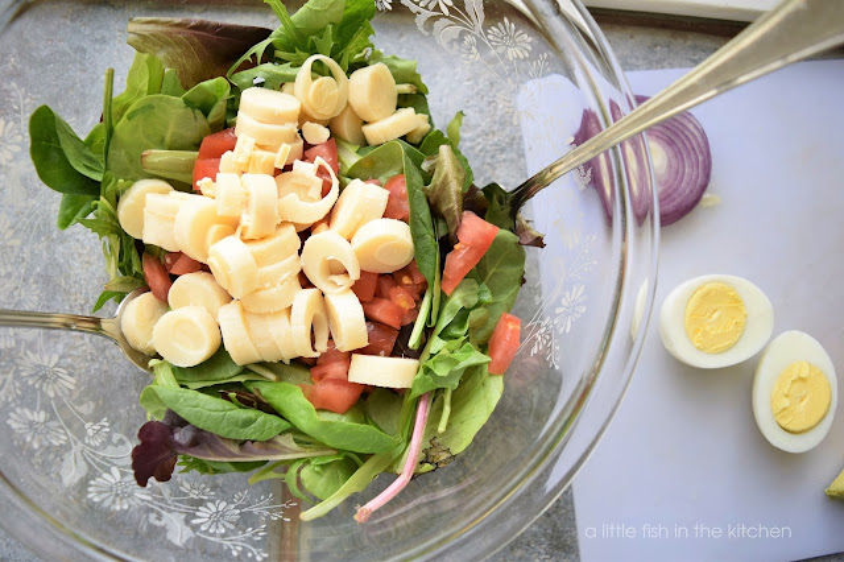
Judging from the image, the halved hard boiled egg located at (794,392) is about 0.056 meters long.
The real-world length of the dark leafy green located at (218,414) comes to approximately 0.055 meters.
The camera sees the dark leafy green located at (218,414) at a depth of 0.415 meters.
In reality, the halved hard boiled egg located at (794,392) is 0.039 meters wide.
The 3D distance between the egg white located at (768,381) and the chopped tomato piece located at (467,248) comes to 0.176 meters.
The z-distance from the camera to the egg white located at (768,381) is 0.510 meters.
The chopped tomato piece located at (467,248) and the red onion slice located at (666,158) differ in depth, and the closer of them is the chopped tomato piece.
